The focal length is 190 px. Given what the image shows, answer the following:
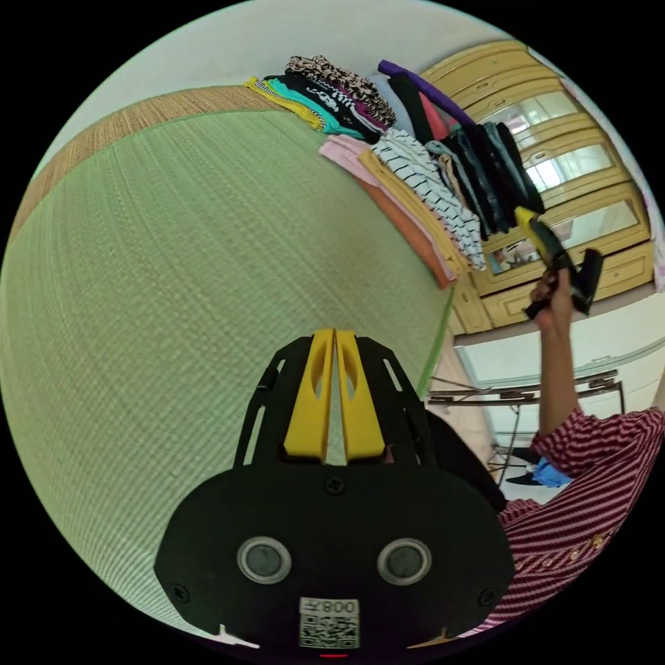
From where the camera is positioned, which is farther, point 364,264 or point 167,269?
point 364,264

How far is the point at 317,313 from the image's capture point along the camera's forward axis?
0.945 feet

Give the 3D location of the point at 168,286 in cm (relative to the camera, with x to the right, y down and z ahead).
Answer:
(-19.8, -6.2, 17.5)

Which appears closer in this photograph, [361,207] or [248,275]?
[248,275]

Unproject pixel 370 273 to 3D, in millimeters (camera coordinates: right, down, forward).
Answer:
(69, -125, 363)

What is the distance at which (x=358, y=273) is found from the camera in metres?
0.346

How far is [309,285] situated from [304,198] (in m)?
0.174

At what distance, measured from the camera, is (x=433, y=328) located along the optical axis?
474 millimetres

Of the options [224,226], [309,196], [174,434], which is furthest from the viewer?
[309,196]

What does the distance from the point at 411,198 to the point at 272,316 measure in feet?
1.240

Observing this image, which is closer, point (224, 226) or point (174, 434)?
point (174, 434)

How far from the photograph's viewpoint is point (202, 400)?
186 millimetres

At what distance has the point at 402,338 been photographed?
0.392 metres

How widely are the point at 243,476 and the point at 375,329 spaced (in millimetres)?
325

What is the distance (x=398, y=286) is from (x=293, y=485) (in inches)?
16.61

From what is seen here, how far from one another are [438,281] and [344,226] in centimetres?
33.9

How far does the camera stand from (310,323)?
0.917ft

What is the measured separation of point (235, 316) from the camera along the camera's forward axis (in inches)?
8.71

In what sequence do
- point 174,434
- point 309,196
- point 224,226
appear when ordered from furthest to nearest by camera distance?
point 309,196
point 224,226
point 174,434

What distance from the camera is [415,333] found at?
424 millimetres

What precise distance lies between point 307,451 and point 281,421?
0.052 ft

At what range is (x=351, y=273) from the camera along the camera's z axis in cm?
33.6

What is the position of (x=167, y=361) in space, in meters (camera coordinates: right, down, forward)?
(-0.188, 0.026, 0.168)
